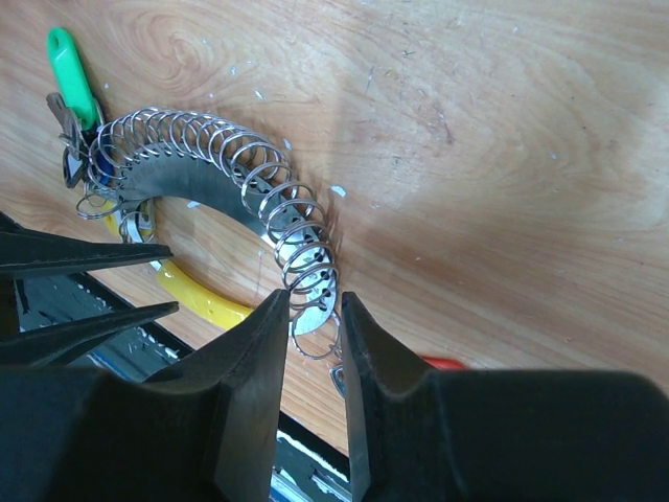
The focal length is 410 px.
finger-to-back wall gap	No back wall in view.
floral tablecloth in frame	No.
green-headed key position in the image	(66, 64)
